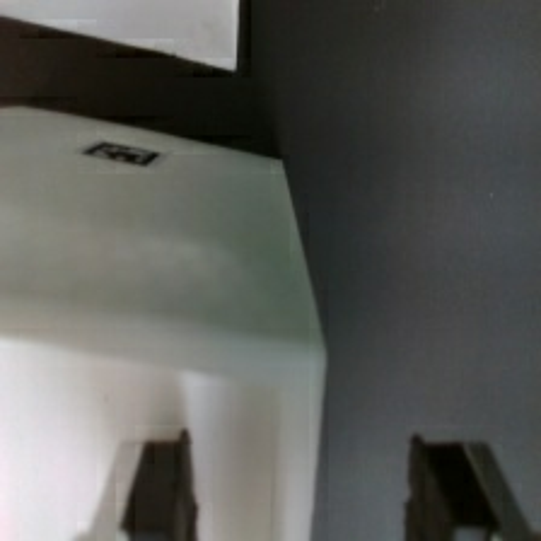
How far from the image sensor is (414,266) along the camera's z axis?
18.3 centimetres

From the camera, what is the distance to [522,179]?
179mm

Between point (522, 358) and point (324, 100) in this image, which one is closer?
point (324, 100)

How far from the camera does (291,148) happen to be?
0.173 meters

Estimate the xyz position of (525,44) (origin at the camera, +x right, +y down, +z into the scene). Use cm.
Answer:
(11.2, -5.6, 17.0)

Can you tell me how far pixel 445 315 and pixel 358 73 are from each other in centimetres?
7.9

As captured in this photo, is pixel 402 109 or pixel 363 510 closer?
pixel 402 109

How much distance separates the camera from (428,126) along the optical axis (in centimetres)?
17.4

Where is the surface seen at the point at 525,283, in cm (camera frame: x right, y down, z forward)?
(12.3, 0.5, 18.7)

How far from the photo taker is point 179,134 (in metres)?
0.170

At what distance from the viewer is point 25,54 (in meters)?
0.162

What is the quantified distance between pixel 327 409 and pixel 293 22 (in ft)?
0.347

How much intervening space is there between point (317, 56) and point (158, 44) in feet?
0.225

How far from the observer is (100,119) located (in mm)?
167

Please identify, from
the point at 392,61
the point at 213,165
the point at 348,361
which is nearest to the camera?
the point at 213,165

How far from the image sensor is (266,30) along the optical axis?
0.541 ft

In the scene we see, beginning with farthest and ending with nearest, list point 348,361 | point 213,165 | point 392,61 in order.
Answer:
point 348,361
point 392,61
point 213,165

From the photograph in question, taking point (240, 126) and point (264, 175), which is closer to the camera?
point (264, 175)

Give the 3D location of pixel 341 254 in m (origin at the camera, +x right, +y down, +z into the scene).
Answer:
(0.032, -0.003, 0.181)

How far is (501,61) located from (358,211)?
0.238 ft

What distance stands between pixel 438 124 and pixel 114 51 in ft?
0.471

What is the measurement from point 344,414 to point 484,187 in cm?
9.0

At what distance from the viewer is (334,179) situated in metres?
0.176
